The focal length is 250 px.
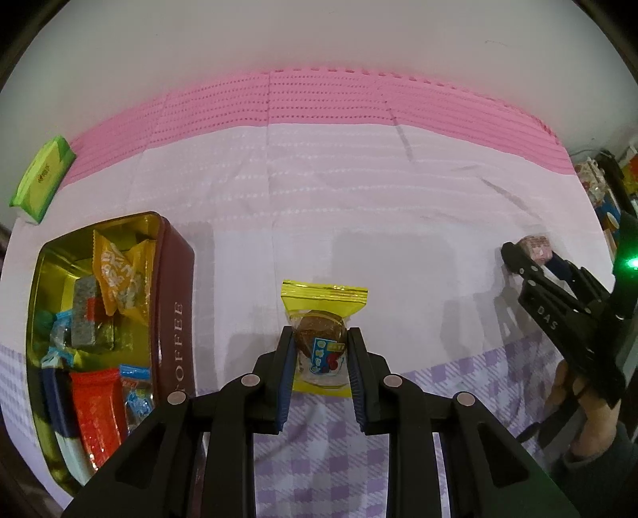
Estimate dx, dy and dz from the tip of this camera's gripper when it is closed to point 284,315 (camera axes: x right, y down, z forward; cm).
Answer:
(-2.2, -0.6, 2.5)

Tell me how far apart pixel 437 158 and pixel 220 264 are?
230 mm

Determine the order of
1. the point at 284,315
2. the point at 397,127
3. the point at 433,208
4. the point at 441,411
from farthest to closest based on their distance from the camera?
the point at 397,127, the point at 433,208, the point at 284,315, the point at 441,411

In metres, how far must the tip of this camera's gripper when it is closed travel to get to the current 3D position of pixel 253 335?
0.047

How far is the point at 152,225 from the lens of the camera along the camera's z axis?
14.0cm

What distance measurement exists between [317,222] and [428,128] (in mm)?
198

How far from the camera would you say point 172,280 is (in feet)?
0.439

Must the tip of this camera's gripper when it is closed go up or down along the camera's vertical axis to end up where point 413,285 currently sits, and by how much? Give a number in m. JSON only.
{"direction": "up", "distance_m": 0.024}

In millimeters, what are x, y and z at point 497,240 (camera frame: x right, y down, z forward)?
(166, -29, 186)

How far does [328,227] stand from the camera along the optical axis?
0.181m

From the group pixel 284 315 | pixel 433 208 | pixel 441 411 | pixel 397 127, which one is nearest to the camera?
pixel 441 411

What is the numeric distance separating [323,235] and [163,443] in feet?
0.520

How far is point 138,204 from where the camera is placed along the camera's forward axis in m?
0.186

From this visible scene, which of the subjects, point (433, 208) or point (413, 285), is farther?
point (433, 208)

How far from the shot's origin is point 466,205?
19.7 cm

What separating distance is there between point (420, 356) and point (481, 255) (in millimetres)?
104

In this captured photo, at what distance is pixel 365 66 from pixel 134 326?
437 millimetres

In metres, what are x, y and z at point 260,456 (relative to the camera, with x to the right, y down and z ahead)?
(-0.037, 0.117, 0.119)

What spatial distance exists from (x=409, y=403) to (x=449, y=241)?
155 millimetres

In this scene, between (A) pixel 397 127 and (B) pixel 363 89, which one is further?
(B) pixel 363 89

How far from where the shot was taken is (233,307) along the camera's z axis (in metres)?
0.156

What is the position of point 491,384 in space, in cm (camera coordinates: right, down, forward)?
(13.0, 8.6, 13.8)

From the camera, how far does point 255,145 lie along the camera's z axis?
0.213m

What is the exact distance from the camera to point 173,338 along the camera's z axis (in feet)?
0.406

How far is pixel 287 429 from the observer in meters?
0.128

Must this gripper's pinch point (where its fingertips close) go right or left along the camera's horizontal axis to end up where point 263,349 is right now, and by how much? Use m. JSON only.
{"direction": "left", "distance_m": 0.035}

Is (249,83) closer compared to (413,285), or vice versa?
(413,285)
